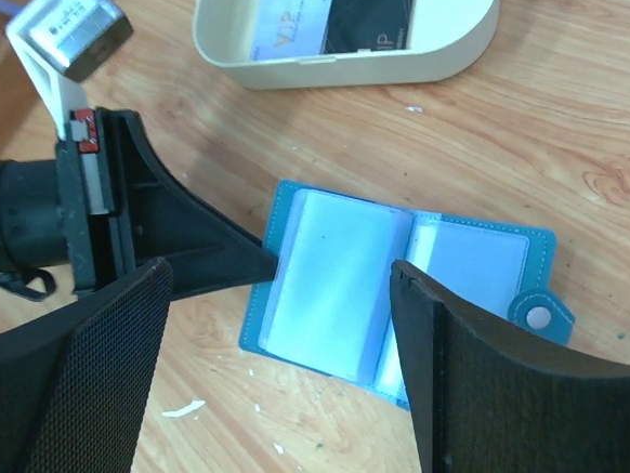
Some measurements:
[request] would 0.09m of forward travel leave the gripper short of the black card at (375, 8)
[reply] yes
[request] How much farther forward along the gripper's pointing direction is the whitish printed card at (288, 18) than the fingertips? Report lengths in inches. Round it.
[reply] The remaining forward travel before the fingers are even with the whitish printed card at (288, 18) is 9in.
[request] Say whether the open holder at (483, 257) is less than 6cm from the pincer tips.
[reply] no
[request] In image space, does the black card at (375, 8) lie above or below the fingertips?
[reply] The black card at (375, 8) appears above the fingertips in the 2D image.
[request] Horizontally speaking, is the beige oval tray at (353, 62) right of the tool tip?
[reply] yes
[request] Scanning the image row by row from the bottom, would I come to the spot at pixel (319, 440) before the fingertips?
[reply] Yes.
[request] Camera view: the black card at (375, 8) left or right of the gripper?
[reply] To center on the black card at (375, 8), the arm must translate right.
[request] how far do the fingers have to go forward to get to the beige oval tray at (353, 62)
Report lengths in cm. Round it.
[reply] Measured along the approach axis, the fingertips are short of the beige oval tray at (353, 62) by 15cm.
